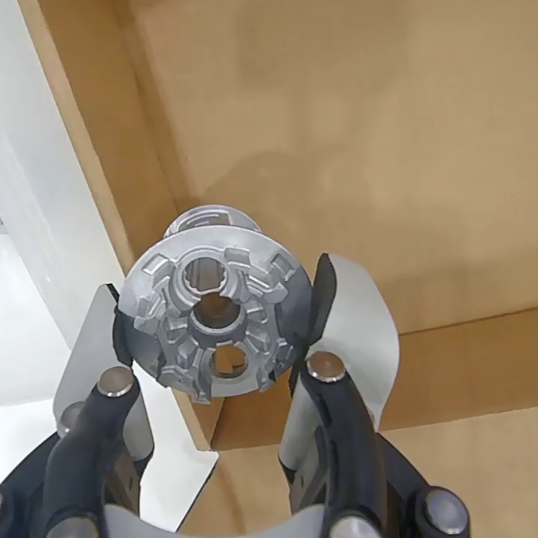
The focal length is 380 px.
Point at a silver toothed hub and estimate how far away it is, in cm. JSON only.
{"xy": [214, 304], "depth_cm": 11.2}
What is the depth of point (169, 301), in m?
0.107
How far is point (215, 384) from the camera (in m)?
0.113
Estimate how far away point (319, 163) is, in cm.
17.5
